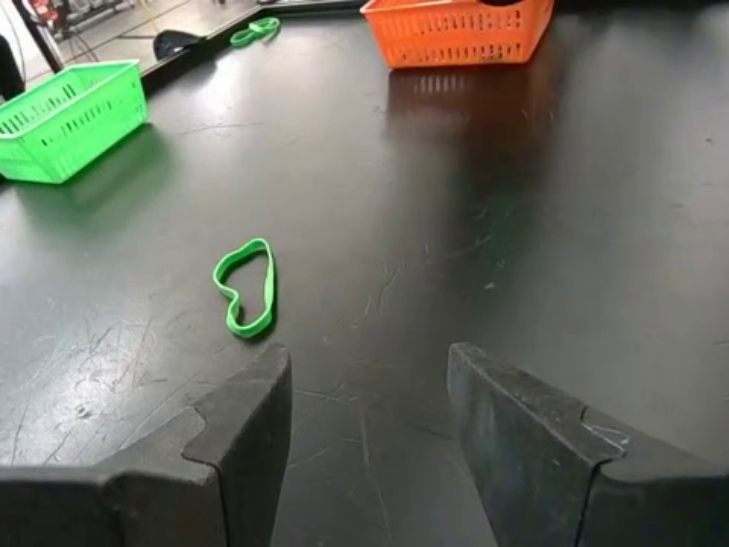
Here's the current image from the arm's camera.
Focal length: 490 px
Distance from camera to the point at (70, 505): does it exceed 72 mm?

No

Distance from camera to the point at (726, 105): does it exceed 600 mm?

No

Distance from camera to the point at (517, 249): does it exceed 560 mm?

No

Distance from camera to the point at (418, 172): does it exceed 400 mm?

No

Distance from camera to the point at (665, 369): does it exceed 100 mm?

Yes

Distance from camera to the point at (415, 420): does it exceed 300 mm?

No

